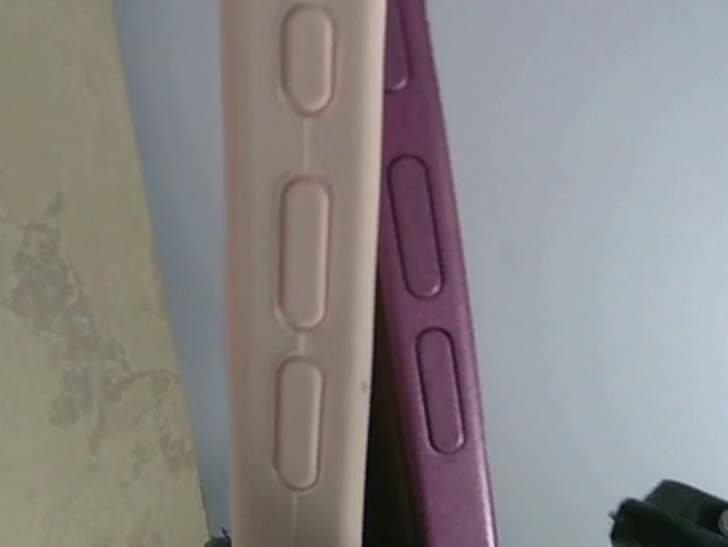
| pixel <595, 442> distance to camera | 0.737 m |
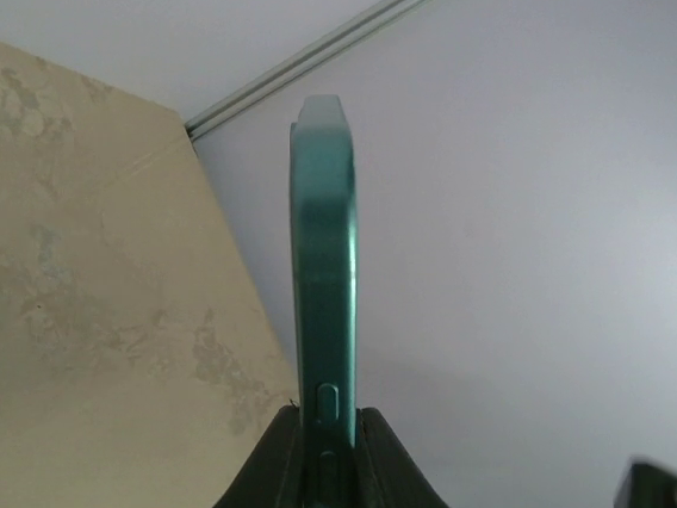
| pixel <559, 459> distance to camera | 0.756 m |
